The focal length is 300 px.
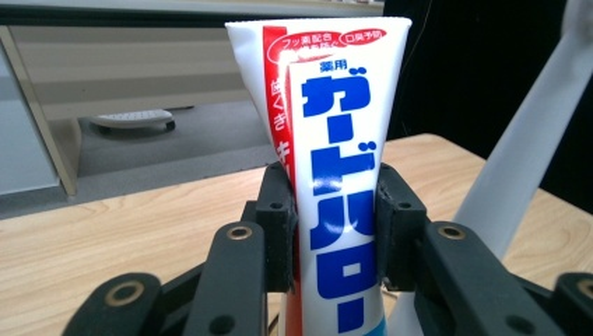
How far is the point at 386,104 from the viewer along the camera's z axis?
0.09 meters

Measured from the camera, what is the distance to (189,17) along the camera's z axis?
0.80m

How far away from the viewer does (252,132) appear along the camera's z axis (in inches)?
67.69

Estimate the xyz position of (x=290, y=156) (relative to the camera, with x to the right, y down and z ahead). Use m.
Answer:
(-0.002, -0.003, 0.085)

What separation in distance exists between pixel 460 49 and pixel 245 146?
1052mm

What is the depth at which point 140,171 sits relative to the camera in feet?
4.28

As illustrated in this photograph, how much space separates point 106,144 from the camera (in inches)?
57.85

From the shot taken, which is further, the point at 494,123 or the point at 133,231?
the point at 494,123

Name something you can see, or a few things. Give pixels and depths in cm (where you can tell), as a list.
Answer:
- white stick-like handle (516, 147)
- white toothpaste tube (336, 147): 8.4 cm

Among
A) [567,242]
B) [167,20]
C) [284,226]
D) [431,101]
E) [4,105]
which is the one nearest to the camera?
[284,226]

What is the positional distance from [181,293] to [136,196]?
29.7 cm

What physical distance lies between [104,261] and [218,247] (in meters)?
0.24

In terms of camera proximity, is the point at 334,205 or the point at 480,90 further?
the point at 480,90

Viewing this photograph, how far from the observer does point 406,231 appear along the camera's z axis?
0.251 ft

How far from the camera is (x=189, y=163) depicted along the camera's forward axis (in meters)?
1.39

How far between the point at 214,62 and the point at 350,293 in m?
1.22

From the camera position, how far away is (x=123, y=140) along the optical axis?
151.7cm

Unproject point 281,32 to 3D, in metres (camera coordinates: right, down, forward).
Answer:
(-0.004, -0.036, 0.081)
